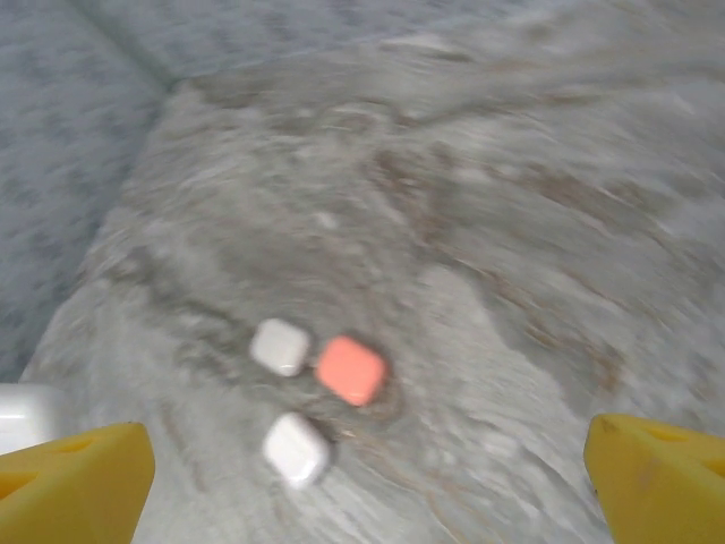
<question>What distance separates the coral case at column 351, row 371 from the camera? Answer in metres. Digits only.</question>
<answer>0.355</answer>
<question>How far does the camera sit from the surface at column 593, row 407? Answer in metres. Digits only.</question>
<answer>0.284</answer>
<question>The surface at column 10, row 232 or the surface at column 259, row 521, which one's closer?</question>
<answer>surface at column 259, row 521</answer>
<question>Depth to the surface at column 122, row 435, please. Answer in metres. Digits only.</question>
<answer>0.084</answer>
<question>Between the surface at column 301, row 237 and the coral case at column 351, row 371, how far is it? Answer in metres. Digits only.</question>
<answer>0.175</answer>
<question>What's the depth to the surface at column 301, row 237? Answer in metres. Digits only.</question>
<answer>0.472</answer>
